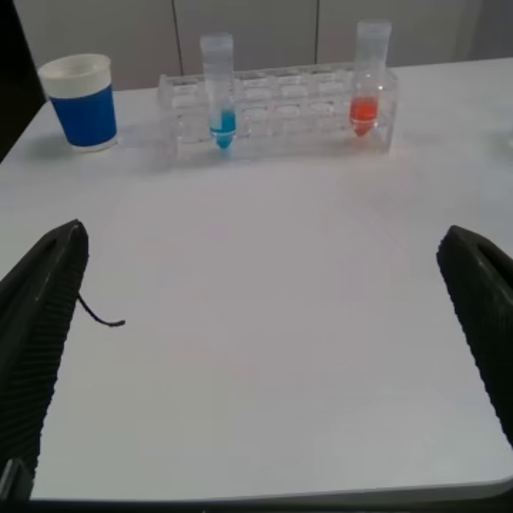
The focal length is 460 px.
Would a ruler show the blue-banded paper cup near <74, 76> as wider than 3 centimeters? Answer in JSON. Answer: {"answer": true}
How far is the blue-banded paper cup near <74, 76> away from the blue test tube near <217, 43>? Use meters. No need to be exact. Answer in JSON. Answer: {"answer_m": 0.15}
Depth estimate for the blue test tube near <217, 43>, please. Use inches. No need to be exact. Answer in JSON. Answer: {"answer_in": 17}
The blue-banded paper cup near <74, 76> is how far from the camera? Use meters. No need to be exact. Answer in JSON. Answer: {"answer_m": 0.47}
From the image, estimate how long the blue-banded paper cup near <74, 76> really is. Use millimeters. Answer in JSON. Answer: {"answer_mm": 106}
